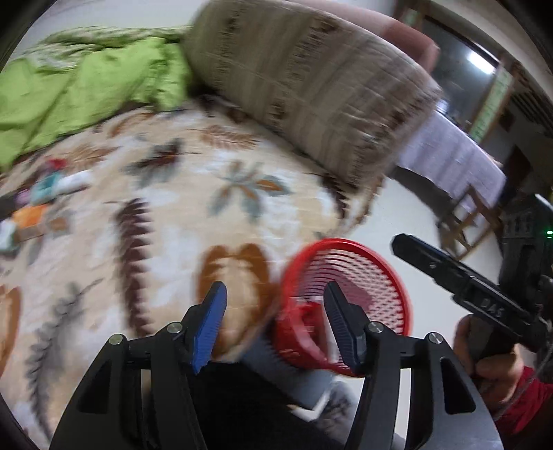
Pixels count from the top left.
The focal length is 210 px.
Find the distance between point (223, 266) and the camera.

about 249 millimeters

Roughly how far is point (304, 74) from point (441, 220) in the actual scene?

about 1699 millimeters

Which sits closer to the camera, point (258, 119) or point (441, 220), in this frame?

point (258, 119)

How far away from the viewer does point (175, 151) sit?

about 377 millimeters

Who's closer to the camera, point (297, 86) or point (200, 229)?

point (200, 229)

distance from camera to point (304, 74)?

about 373 millimeters

